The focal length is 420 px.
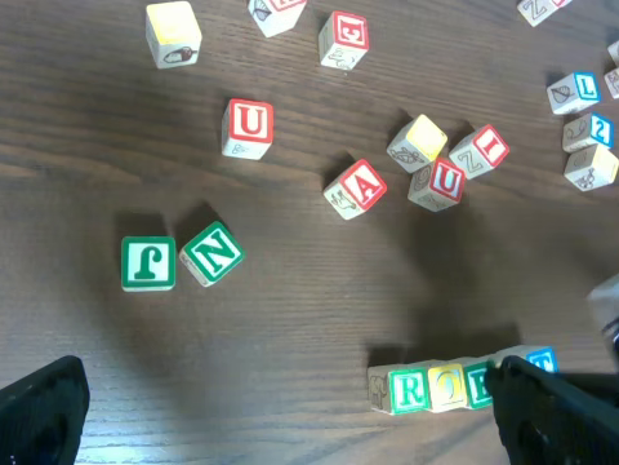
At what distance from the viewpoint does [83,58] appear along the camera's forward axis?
281 mm

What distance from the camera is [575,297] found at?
41.0 centimetres

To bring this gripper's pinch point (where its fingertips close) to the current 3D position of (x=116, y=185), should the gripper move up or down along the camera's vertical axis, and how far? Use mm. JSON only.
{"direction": "up", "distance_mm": 65}

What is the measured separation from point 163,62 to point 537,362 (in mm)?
359

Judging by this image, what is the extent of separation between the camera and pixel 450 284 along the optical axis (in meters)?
0.358

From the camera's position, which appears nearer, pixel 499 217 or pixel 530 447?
pixel 530 447

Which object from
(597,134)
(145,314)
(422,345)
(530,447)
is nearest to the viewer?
(530,447)

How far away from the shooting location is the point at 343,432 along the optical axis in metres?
0.299

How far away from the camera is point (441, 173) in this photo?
33.8 centimetres

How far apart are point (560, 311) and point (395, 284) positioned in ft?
0.583

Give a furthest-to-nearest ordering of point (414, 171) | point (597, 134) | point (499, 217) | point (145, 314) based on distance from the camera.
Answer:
1. point (597, 134)
2. point (499, 217)
3. point (414, 171)
4. point (145, 314)

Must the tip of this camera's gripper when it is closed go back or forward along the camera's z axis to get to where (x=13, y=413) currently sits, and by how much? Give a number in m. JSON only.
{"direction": "back", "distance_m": 0.026}

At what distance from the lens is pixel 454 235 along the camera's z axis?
371 millimetres

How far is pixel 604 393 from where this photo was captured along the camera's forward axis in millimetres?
210

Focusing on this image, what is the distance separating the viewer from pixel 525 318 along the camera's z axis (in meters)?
0.381

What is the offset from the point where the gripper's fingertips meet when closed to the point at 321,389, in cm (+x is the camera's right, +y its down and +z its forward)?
(1.5, 7.8, 20.4)

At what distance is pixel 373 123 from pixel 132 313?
243 millimetres

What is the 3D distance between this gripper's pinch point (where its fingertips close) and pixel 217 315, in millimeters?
196

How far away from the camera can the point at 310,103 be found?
34.2 centimetres

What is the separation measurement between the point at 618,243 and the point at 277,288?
0.375m

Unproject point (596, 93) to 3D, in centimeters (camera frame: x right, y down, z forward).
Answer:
(28.8, -13.9, 43.4)

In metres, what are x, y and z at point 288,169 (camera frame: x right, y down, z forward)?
(-0.017, -0.048, 0.323)

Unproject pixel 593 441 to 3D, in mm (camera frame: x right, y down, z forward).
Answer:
(43, 32, 66)

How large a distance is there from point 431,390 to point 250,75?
0.270m

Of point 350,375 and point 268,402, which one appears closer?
point 268,402

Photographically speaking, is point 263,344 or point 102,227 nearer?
point 102,227

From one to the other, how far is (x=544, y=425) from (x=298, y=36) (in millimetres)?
343
